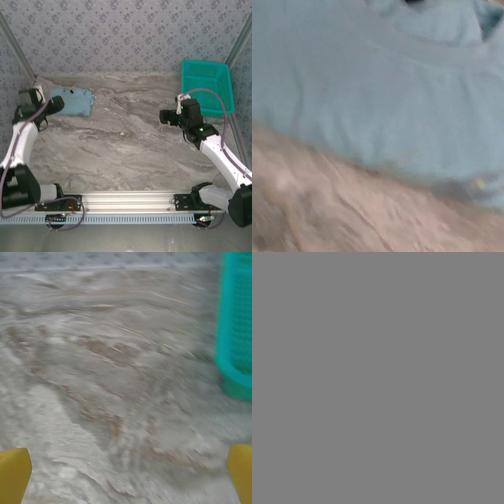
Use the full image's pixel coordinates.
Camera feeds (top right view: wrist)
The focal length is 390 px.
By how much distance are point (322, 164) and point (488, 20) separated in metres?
0.189

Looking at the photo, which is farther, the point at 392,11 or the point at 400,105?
the point at 392,11

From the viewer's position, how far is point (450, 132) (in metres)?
0.286

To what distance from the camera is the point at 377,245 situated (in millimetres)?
285

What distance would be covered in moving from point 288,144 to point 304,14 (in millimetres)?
97

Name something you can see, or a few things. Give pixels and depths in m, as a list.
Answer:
- t-shirt [371, 87]: 0.277 m

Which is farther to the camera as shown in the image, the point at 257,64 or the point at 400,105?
the point at 400,105

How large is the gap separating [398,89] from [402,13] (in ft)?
0.213

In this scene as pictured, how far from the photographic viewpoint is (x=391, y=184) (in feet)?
0.987

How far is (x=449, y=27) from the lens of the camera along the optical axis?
1.007 feet

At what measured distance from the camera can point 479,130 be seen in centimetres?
29.3

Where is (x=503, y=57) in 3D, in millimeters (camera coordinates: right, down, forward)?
(104, -57, 320)

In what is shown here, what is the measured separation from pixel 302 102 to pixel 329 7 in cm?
8.3

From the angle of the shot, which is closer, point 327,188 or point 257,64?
point 257,64

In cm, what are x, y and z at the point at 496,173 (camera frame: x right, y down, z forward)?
(8.6, 3.4, 28.7)

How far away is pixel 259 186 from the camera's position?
0.276 metres

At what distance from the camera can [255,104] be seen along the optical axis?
257 mm

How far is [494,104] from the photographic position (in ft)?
0.991
